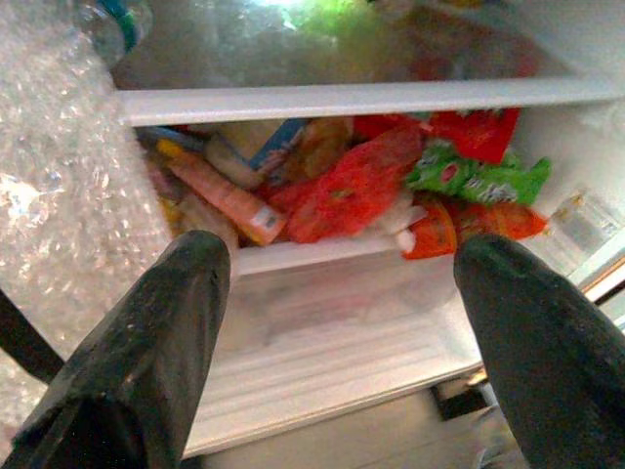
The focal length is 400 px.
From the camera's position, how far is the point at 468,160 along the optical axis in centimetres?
42.5

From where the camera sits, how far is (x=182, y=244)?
0.09m

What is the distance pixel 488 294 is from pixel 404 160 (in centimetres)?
34.3

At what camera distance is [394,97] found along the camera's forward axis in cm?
28.1

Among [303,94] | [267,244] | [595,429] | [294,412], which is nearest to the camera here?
[595,429]

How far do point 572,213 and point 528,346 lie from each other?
0.51m

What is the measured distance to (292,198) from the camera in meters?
0.41

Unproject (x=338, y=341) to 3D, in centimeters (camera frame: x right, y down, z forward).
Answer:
(3.7, 17.5, 64.7)

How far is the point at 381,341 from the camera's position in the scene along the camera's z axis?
0.70 meters

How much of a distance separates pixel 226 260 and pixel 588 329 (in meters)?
0.07

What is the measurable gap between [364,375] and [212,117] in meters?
0.56

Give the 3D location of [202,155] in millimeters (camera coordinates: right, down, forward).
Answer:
(-105, -72, 374)

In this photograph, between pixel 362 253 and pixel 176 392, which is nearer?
pixel 176 392

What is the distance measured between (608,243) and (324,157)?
350 mm

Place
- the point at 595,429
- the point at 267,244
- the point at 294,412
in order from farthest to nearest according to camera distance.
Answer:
the point at 294,412, the point at 267,244, the point at 595,429

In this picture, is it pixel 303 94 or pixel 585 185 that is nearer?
pixel 303 94

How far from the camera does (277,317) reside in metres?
0.54

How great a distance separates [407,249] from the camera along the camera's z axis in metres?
0.46

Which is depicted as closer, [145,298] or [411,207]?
[145,298]

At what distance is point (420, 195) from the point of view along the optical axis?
455 millimetres

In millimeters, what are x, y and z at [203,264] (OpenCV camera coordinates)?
(-23, 6, 81)

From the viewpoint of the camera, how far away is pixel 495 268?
0.277 ft

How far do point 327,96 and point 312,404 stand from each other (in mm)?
504
